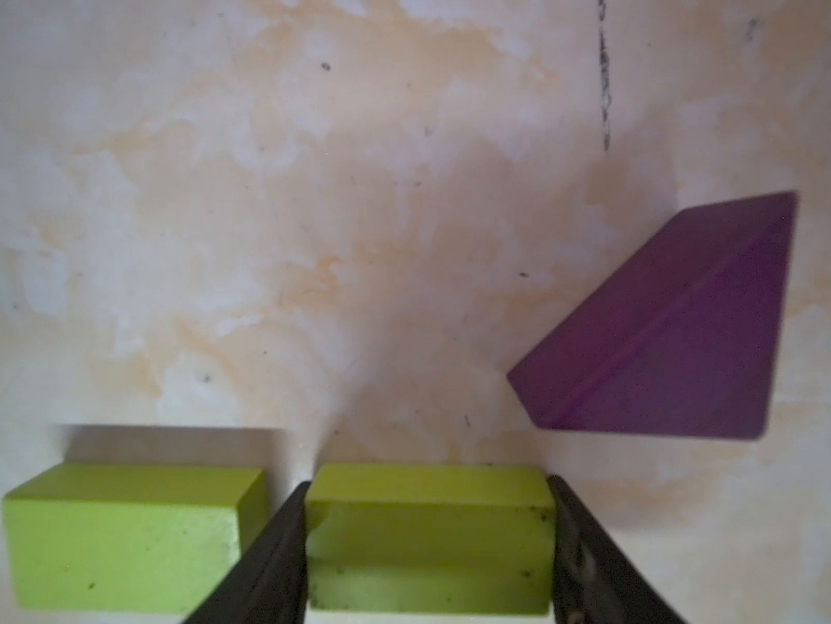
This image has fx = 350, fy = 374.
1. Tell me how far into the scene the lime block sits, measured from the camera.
82 millimetres
